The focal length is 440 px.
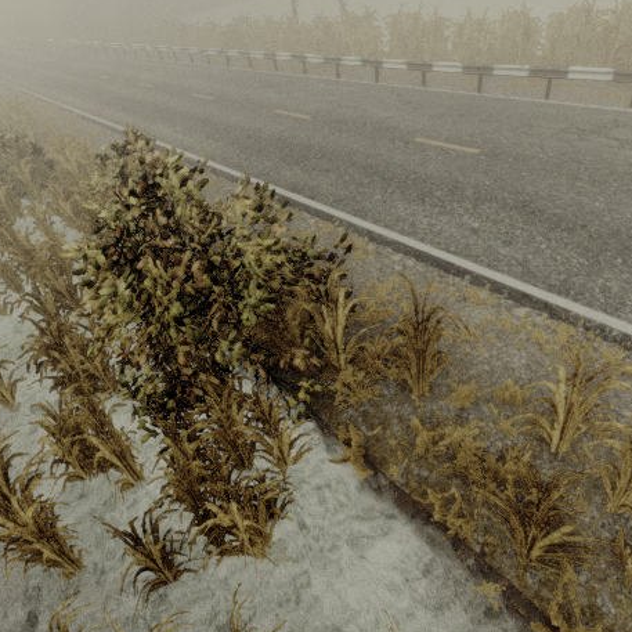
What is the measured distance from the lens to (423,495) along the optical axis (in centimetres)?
570

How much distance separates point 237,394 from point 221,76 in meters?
18.9

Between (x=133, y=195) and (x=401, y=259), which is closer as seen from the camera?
(x=133, y=195)

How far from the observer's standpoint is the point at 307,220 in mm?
10020

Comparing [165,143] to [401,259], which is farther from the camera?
[165,143]

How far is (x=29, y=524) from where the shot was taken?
5077mm

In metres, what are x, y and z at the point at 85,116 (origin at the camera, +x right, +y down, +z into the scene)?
(-11.05, -9.53, 19.19)

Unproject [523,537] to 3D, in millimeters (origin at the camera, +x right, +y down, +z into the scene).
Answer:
(1875, 2007, 4586)

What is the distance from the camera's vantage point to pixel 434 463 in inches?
229

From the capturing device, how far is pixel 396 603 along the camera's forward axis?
5.22 metres

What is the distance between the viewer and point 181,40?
1109 inches

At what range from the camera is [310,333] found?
6.37m

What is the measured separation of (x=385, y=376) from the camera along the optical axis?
676cm

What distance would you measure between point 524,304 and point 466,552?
12.4ft

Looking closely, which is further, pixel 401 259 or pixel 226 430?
pixel 401 259

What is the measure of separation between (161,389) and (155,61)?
91.3ft

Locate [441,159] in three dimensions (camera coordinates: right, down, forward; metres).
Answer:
(2.96, -3.76, 10.62)

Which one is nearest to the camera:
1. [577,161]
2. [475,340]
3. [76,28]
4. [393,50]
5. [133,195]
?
[133,195]

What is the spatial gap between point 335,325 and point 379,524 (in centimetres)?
245

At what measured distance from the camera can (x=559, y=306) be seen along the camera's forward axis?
23.4 feet

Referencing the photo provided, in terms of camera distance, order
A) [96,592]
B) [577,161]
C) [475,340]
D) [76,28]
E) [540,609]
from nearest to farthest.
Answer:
[540,609] → [96,592] → [475,340] → [577,161] → [76,28]

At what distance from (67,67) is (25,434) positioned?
109 ft
